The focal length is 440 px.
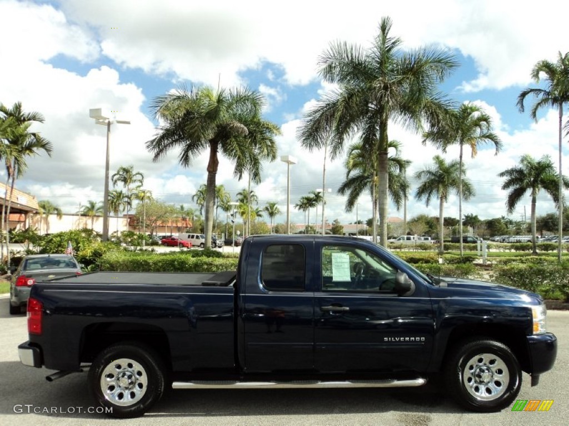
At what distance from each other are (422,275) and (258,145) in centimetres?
1695

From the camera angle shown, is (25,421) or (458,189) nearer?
(25,421)

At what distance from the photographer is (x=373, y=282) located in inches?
184

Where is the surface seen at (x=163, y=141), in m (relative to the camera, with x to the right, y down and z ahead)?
(-5.71, -3.36, 20.86)

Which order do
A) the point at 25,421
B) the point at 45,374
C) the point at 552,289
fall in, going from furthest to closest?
the point at 552,289 → the point at 45,374 → the point at 25,421

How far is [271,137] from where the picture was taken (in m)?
21.4

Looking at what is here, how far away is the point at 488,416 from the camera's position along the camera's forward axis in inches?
177

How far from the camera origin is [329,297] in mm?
4516

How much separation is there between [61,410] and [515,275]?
450 inches

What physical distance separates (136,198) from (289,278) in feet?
232

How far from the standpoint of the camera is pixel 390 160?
98.5 feet

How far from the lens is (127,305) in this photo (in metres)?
4.48

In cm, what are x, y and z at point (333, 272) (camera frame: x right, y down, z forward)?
(52, 64, 472)

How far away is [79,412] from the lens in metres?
4.66

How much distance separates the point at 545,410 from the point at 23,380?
6.20m

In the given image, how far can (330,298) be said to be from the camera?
451 centimetres

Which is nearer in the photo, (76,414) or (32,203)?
(76,414)

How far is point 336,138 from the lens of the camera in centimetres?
1692

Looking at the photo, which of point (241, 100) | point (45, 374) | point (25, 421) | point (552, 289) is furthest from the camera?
point (241, 100)

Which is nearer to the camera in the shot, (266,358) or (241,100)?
(266,358)

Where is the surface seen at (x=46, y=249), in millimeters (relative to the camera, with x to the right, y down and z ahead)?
(-10773, 1676, 20109)

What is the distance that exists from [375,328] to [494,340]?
4.27ft

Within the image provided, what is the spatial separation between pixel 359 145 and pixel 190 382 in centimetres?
2203
